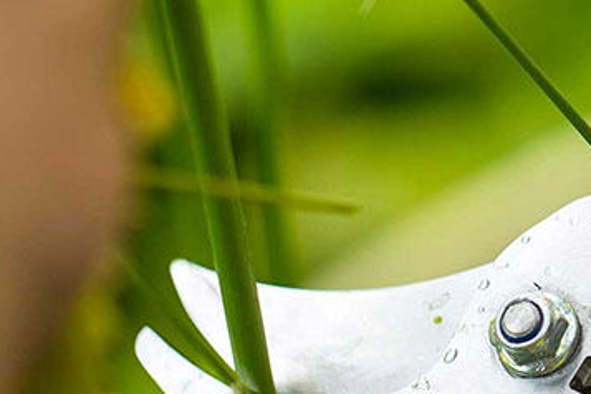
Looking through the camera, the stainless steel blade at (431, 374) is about 0.305 m away.
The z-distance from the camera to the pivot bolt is 0.297 m.
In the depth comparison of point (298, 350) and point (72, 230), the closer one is point (72, 230).
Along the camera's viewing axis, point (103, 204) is 0.200 m out.
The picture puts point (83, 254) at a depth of 0.199 m.
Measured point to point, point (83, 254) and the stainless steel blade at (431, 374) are 0.111 m apart.
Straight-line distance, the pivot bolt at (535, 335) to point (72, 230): 0.111 m.
